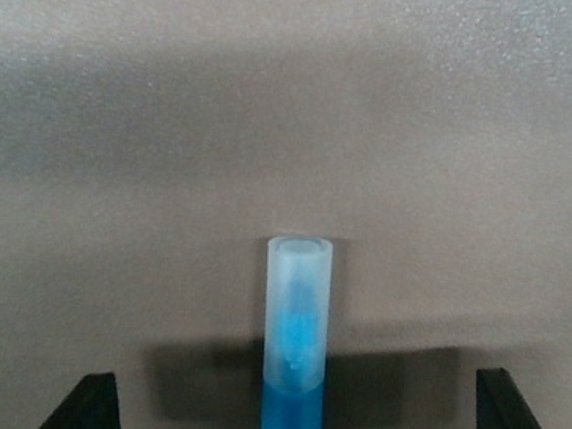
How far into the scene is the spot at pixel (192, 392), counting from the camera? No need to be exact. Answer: 0.16 m
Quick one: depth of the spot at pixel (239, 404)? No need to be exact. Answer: 0.16 m
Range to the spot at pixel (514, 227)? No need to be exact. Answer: 0.14 m
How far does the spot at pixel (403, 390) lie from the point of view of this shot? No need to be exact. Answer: 0.16 m
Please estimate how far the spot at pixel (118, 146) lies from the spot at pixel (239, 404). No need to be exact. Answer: 0.07 m
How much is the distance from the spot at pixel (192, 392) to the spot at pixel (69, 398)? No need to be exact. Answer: 0.03 m
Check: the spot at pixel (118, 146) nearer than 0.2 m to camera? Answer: Yes
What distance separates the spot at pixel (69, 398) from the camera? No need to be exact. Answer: 0.14 m
